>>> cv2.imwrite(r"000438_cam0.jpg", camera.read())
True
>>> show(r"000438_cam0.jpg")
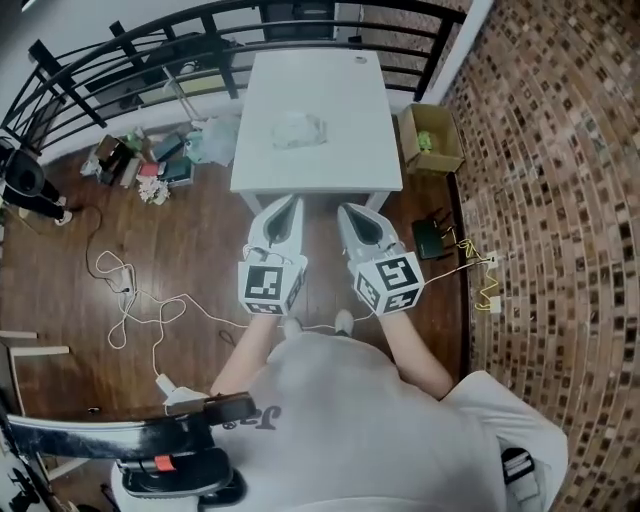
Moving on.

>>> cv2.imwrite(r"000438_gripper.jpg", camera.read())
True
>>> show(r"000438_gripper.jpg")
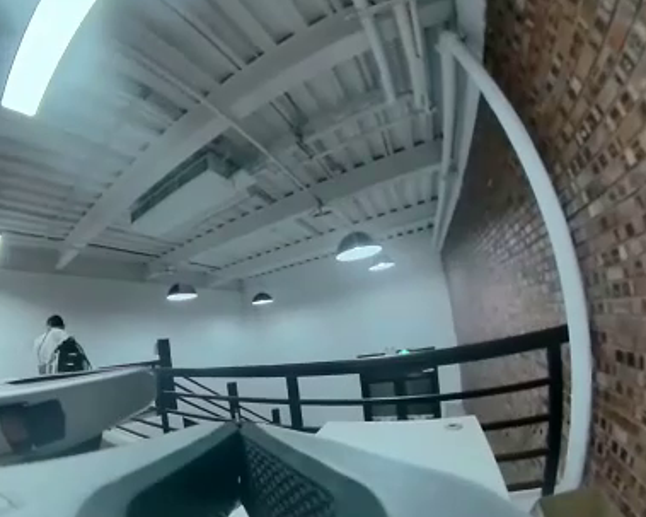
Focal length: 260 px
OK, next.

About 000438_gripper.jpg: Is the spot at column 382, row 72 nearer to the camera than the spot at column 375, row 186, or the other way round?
The spot at column 382, row 72
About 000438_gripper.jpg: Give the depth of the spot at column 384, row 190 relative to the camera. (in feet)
13.8 feet
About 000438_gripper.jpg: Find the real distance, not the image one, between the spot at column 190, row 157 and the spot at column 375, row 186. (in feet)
7.1 feet
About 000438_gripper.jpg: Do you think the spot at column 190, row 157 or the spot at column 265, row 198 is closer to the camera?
The spot at column 190, row 157
